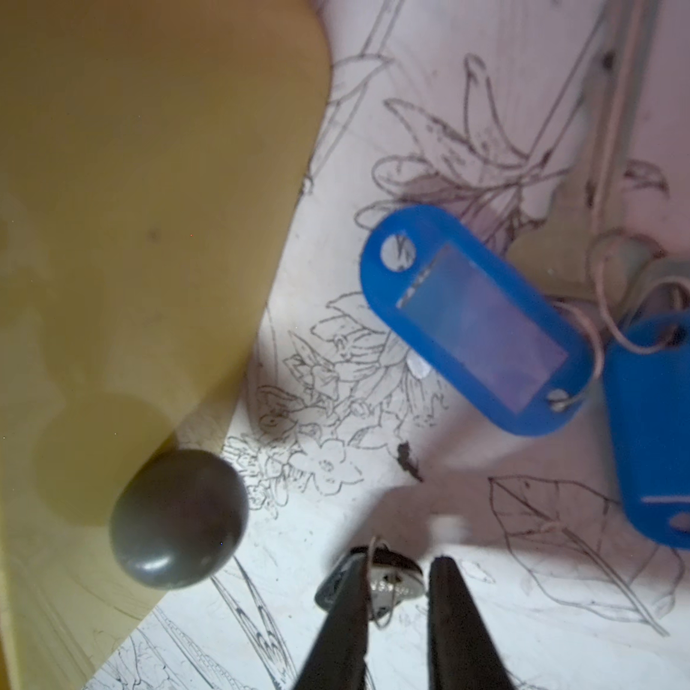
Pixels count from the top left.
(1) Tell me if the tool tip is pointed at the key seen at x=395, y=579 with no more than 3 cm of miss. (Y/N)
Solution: Y.
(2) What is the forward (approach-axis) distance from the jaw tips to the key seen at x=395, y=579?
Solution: I'd say 1.2 cm.
